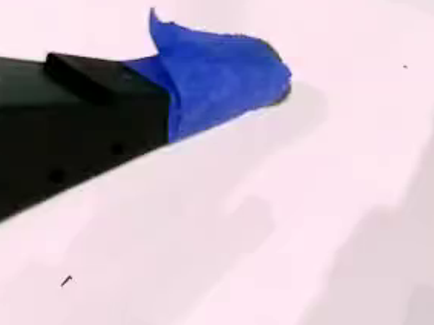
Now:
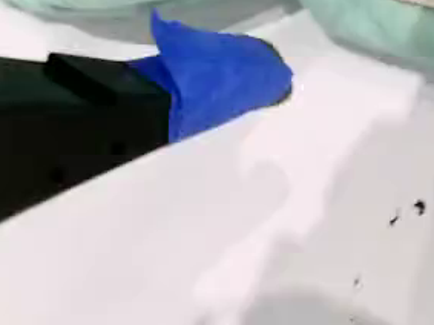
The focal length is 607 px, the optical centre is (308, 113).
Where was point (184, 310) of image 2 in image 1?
[329, 279]
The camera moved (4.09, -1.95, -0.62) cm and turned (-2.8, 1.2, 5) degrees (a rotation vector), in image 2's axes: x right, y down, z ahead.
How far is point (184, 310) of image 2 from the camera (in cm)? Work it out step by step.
Same point in image 1: (329, 279)
Lens distortion: small
With the camera's turn undone = (329, 279) rotated by (2.8, -1.2, -5) degrees = (329, 246)
Parallax in x = 329 - 184 = 145 px
Pixels from centre = 329 - 308 = 21 px
Depth = (focal length · move right - pixels from centre · move ahead) / parallax = (607 · 4.09 - 21 · (-0.62)) / 145 = (2482.63 - (-13.02)) / 145 = 2495.65 / 145 = 17.2 cm
